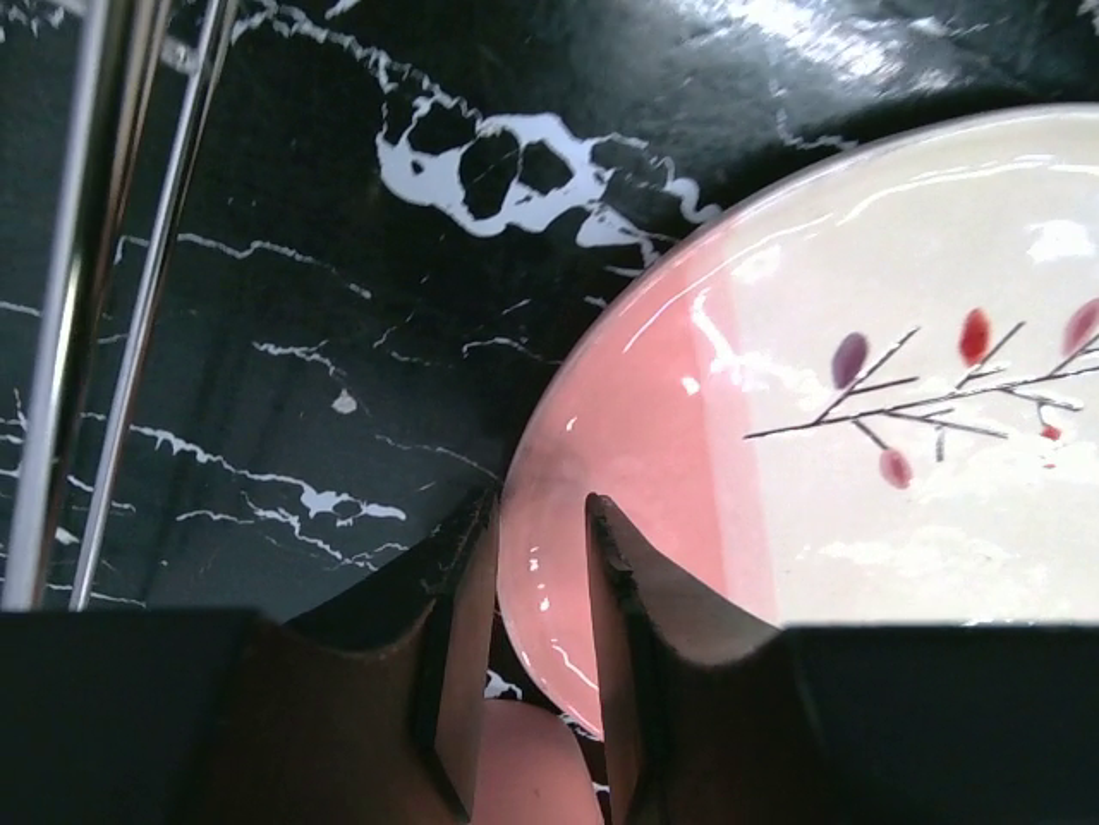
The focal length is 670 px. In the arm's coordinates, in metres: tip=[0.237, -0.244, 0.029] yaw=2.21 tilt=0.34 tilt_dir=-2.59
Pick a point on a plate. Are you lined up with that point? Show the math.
Plate: pixel (837, 404)
Going straight down, the gripper lands at: (542, 478)
Gap right in the picture ~ 0.066 m
Gap up in the picture ~ 0.020 m
Picture right, in the arm's axes = (cos(yaw), sin(yaw)) = (cos(2.21), sin(2.21)) = (-0.597, 0.803)
Picture up, in the arm's axes = (-sin(yaw), cos(yaw)) = (-0.803, -0.597)
Move = gap right * picture right + gap up * picture up = 0.066 * (-0.597, 0.803) + 0.020 * (-0.803, -0.597) = (-0.055, 0.041) m
New position = tip + move = (0.237, -0.244) + (-0.055, 0.041) = (0.182, -0.203) m
Distance to move = sqrt((-0.055)**2 + 0.041**2) = 0.069 m
Lined up (within 0.02 m)? 0.069 >= 0.02, so no
